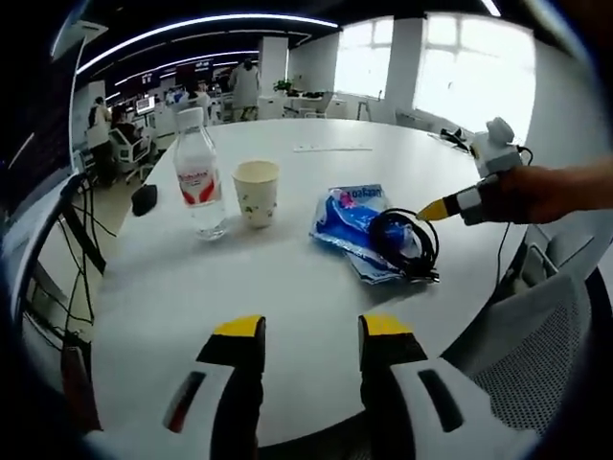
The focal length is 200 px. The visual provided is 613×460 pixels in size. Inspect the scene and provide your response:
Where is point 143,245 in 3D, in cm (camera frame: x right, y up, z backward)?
(-26.8, -2.8, -23.6)

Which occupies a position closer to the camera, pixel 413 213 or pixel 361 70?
pixel 413 213

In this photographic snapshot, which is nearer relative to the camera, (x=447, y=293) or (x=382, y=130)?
(x=447, y=293)

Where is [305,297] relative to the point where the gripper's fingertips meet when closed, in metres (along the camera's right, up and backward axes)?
(-0.005, -0.025, -0.087)

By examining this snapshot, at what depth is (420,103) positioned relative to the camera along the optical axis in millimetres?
2331

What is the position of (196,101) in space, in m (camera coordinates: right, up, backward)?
(-1.396, 1.536, -1.782)

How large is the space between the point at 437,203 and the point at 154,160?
3.368 m

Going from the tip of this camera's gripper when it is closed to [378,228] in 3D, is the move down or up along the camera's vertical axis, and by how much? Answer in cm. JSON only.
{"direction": "up", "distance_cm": 5.0}

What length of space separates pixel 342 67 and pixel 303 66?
2152 mm

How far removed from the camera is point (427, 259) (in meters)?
0.231

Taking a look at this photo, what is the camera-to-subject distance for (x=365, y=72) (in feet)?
10.093

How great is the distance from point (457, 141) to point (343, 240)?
178.4cm

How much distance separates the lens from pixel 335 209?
278 millimetres

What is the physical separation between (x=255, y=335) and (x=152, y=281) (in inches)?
8.33

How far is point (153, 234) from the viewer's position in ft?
0.846

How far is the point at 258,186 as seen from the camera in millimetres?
238

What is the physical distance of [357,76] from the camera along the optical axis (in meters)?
3.293

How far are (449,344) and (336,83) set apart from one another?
525.1 cm

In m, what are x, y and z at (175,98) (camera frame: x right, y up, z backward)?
(-3.179, 3.024, -3.141)

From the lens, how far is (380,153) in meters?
0.633

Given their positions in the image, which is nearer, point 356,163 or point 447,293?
point 447,293

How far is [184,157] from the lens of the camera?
182 mm

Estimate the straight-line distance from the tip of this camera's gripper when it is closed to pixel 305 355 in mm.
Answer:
77

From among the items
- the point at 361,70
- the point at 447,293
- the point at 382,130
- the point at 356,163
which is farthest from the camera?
the point at 361,70

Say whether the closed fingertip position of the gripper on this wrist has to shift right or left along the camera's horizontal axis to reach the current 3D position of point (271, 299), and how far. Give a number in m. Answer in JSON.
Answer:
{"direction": "left", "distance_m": 0.041}

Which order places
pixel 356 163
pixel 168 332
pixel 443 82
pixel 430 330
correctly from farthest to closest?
pixel 443 82 > pixel 356 163 > pixel 430 330 > pixel 168 332

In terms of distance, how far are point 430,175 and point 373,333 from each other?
2.013 feet
